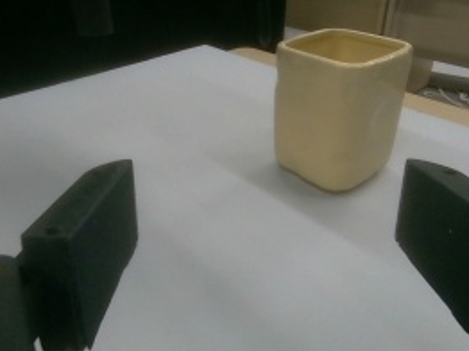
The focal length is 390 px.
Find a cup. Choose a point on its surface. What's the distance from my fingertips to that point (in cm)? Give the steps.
Where the fingertips would meet: at (262, 180), depth ≈ 11.2 cm
Cup: at (342, 65), depth ≈ 26.2 cm
Ahead = object depth - fingertip depth = 26.2 - 11.2 = 15.0 cm
Right of the fingertips ≈ 6.6 cm
Down from the fingertips ≈ -6.8 cm
Straight-line distance = √(ahead² + right² + down²) = √(15.0² + 6.6² + (-6.8)²) = 17.7 cm
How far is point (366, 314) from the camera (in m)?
0.231
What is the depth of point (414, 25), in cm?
154.0
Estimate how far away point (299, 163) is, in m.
0.330
